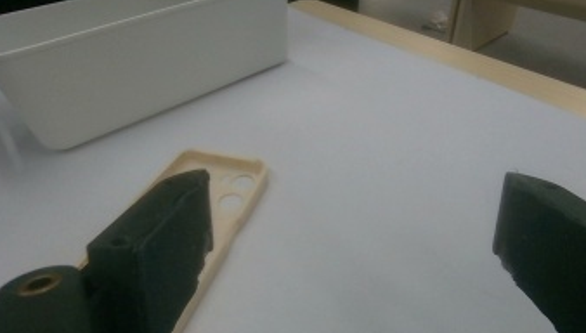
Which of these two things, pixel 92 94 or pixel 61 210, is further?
pixel 92 94

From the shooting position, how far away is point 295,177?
296 millimetres

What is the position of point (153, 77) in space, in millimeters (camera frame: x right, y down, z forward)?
(-125, -81, 349)

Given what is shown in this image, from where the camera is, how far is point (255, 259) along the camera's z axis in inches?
9.58

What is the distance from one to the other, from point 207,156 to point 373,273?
0.542 ft

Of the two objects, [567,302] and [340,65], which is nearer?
[567,302]

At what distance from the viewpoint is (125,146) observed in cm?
34.2

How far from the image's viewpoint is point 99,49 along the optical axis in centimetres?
31.1

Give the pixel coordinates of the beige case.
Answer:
(214, 208)

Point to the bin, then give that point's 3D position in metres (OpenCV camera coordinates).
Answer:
[137,61], at (-0.133, -0.091, 0.333)

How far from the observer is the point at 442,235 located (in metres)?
0.24

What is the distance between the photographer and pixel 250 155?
32.1cm

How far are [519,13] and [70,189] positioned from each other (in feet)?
8.49

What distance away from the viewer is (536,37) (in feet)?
6.50

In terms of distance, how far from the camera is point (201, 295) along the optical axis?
0.23 metres

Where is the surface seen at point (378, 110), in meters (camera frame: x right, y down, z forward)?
(0.083, -0.054, 0.359)

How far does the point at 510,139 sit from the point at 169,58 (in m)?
0.31

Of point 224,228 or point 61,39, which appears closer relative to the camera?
point 224,228

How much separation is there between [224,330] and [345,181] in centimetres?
13.7
